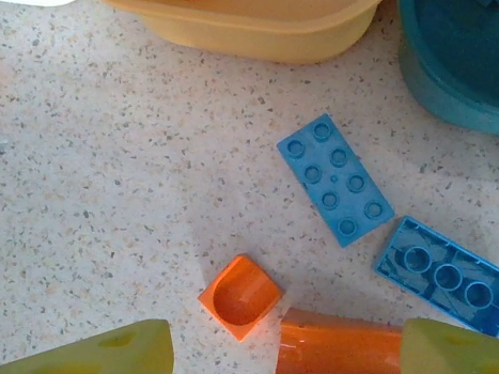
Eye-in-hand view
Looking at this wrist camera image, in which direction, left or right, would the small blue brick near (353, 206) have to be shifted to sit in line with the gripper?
left
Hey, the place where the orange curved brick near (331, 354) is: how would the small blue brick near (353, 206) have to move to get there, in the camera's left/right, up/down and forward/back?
0.012m left, then 0.070m down, then 0.009m back
